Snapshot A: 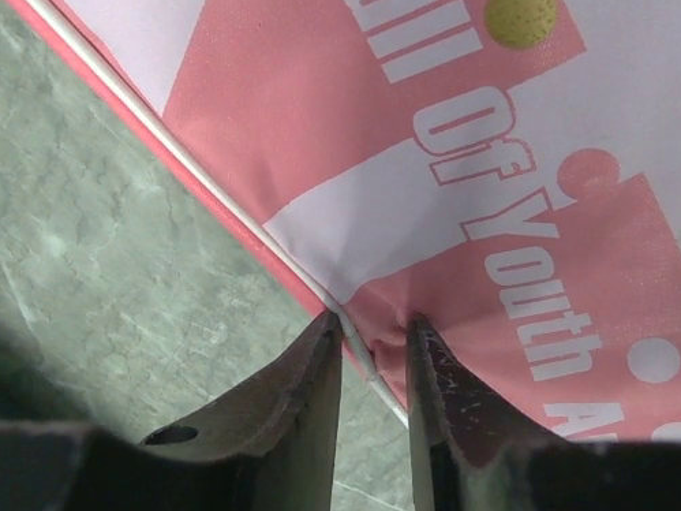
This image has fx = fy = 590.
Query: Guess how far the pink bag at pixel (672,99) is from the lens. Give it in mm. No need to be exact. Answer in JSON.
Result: {"estimate_mm": 101}
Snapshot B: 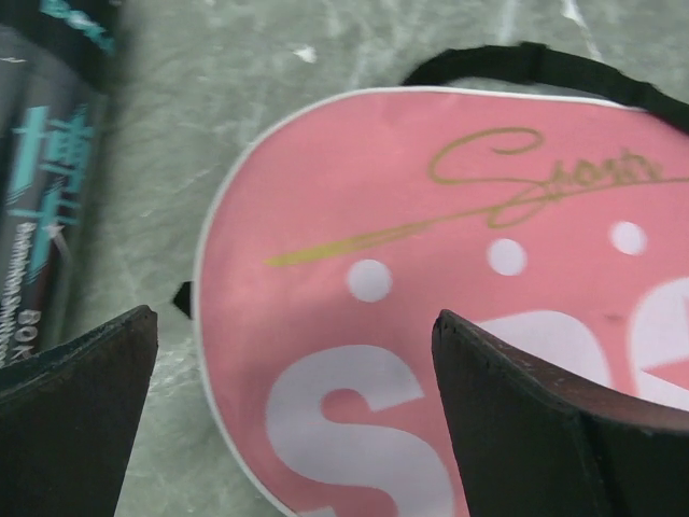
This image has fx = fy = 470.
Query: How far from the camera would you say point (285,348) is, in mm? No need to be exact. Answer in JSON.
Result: {"estimate_mm": 214}
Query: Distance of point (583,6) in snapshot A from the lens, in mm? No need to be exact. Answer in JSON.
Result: {"estimate_mm": 96}
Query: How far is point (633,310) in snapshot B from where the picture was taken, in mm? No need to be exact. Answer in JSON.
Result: {"estimate_mm": 241}
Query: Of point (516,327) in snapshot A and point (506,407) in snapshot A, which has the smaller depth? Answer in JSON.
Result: {"estimate": "point (506,407) in snapshot A"}
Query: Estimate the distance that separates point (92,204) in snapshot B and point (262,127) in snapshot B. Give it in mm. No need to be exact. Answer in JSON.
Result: {"estimate_mm": 104}
